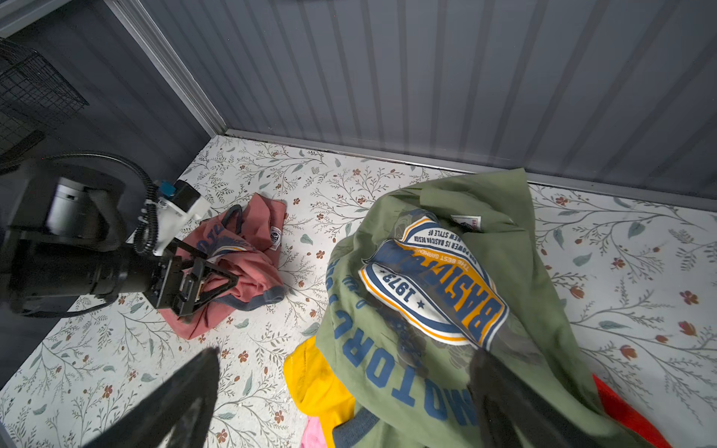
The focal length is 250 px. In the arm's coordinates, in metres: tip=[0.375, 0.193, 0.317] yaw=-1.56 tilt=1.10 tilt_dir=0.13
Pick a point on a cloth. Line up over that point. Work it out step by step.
Cloth: pixel (397, 353)
Going straight down, the gripper lands at: (381, 388)
Offset right in the image ≈ 0.016 m
Offset up in the image ≈ 0.024 m
Image right, in the arm's axes = (cos(yaw), sin(yaw)) = (cos(-1.56), sin(-1.56)) = (0.011, -1.000)
Image up, in the arm's axes = (-sin(yaw), cos(yaw)) = (1.000, 0.011)
Move = offset right × image right + offset up × image up = 0.016 × (0.011, -1.000) + 0.024 × (1.000, 0.011) = (0.024, -0.016) m
New position = tip + move = (0.375, 0.193) + (0.024, -0.016) = (0.399, 0.177) m
Distance to move = √(0.024² + (-0.016)²) = 0.029 m
Lined up before the move (within 0.02 m)? 0.029 ≥ 0.02, so no
